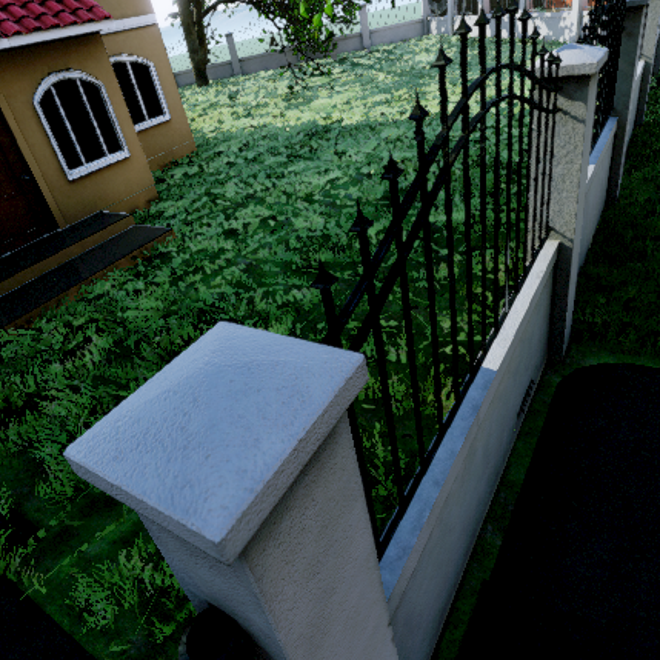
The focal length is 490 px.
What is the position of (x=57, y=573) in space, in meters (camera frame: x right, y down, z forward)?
(-1.90, 1.69, 3.47)

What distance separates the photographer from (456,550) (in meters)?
2.86

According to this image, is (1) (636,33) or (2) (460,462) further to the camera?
(1) (636,33)

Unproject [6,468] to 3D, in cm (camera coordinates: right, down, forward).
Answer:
(-288, 123, 438)

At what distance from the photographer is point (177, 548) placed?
43.1 inches

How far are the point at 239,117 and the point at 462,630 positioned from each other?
17.4 metres

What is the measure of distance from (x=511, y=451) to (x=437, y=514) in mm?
1754

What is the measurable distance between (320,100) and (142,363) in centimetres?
1430

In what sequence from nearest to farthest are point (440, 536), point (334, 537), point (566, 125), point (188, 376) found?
point (188, 376)
point (334, 537)
point (440, 536)
point (566, 125)

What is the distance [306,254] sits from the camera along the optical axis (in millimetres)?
6717

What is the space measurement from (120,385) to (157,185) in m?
7.18

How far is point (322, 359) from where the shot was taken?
104cm

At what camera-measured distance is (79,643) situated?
10.0 ft

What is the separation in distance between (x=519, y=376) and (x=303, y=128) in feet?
37.9

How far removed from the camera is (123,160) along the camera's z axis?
9.33 m

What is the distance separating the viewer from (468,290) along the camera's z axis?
2.39 metres

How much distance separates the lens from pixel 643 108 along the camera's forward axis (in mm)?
9189

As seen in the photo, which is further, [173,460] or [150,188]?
[150,188]

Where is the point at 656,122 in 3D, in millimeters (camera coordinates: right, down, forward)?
(6212, -3972, 9369)

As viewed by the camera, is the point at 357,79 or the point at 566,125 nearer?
the point at 566,125

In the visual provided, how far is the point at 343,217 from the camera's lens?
25.0 ft

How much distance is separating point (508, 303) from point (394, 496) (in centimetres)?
146

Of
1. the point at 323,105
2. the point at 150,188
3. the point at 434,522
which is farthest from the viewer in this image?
the point at 323,105
